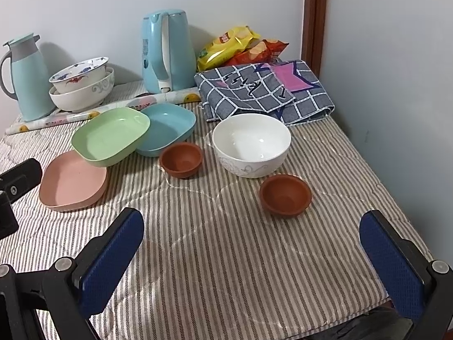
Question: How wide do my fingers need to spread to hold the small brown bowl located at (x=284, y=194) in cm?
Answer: 7.3

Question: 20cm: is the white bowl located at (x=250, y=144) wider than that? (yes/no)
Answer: no

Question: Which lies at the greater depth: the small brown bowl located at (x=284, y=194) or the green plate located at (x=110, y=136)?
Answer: green plate

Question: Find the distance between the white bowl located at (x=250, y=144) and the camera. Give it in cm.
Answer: 43.7

